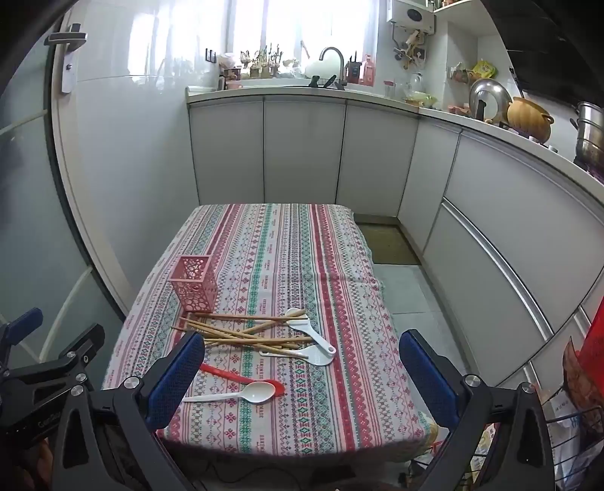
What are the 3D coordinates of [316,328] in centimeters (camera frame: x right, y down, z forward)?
(2.5, 12.5, 45.6)

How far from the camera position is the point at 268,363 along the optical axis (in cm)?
39.1

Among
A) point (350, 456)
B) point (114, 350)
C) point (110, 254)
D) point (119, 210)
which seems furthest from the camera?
point (119, 210)

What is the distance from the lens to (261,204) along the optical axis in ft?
2.79

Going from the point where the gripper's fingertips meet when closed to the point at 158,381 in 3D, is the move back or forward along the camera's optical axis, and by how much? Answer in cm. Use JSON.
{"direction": "back", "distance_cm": 6.3}

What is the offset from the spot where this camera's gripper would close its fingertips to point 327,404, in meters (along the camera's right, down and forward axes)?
(0.039, 0.194, 0.208)

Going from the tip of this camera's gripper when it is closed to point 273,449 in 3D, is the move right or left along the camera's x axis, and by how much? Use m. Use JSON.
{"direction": "left", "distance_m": 0.047}

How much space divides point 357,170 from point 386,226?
17.12 inches

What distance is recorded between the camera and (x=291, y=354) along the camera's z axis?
1.315ft

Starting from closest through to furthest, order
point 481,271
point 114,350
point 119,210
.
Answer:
1. point 114,350
2. point 119,210
3. point 481,271

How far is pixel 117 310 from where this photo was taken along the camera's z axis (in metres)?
0.46

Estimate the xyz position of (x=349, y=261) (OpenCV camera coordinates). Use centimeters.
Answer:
(12.5, -1.2, 62.3)

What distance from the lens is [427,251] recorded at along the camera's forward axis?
1.02 metres

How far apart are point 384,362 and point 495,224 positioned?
22.96 inches

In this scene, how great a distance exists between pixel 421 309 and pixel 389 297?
155mm

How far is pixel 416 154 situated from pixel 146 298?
133.2 centimetres

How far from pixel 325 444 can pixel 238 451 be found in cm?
13.6

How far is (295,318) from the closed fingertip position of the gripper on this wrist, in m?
0.33

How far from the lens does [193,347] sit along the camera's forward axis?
0.10 meters

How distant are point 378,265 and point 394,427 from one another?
0.90 meters

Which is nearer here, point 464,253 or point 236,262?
point 236,262

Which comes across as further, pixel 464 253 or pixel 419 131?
pixel 419 131

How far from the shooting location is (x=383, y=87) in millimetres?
1243

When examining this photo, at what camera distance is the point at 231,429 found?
0.938 feet

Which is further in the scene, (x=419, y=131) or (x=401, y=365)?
(x=419, y=131)

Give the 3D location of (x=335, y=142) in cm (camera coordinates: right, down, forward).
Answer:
(16.5, -63.0, 106.7)

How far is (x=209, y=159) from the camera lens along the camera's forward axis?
3.599 ft
